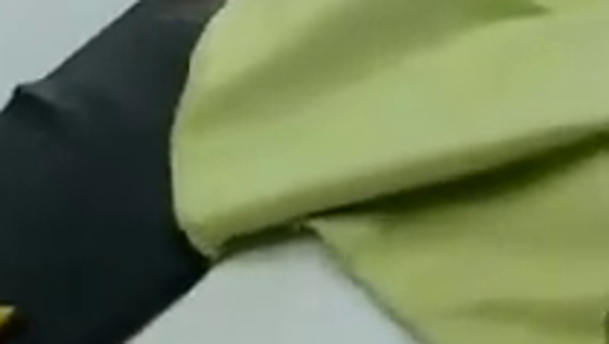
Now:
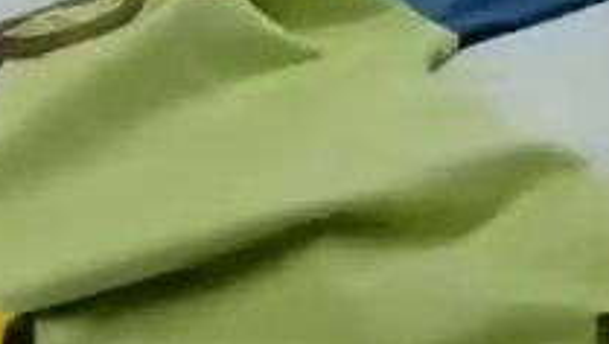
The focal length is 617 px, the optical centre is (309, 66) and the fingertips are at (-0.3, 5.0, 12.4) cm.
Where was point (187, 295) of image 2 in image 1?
[470, 202]
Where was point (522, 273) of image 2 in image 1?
out of view
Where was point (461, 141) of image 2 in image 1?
out of view
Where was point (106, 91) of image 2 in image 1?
[361, 21]
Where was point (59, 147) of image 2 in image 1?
[316, 67]
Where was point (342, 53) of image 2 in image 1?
[569, 11]
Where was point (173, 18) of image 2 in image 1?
out of view
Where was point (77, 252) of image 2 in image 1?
[347, 161]
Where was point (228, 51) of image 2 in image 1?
out of view
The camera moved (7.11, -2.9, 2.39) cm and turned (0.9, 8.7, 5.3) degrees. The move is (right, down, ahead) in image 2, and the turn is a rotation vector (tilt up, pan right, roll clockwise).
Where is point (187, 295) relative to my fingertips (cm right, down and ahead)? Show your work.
Match in image 1: (470, 202)
Lens distortion: too large to triangulate
Estimated depth ≈ 19.3 cm
Right of the camera ≈ -4.1 cm
Down from the camera ≈ 7.7 cm
Offset = (right, down, depth) − fingertips = (-4.1, 7.7, 19.3) − (-0.3, 5.0, 12.4) = (-3.8, 2.7, 6.9) cm
Would closing now pinch that exact spot? no
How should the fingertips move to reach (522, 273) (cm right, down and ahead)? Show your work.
Match in image 1: out of view, so can't triangulate
Estimated depth ≈ 19.4 cm
Right of the camera ≈ 7.3 cm
Down from the camera ≈ 7.1 cm
Offset = (right, down, depth) − fingertips = (7.3, 7.1, 19.4) − (-0.3, 5.0, 12.4) = (7.6, 2.1, 7.0) cm
Would closing now pinch that exact spot? no
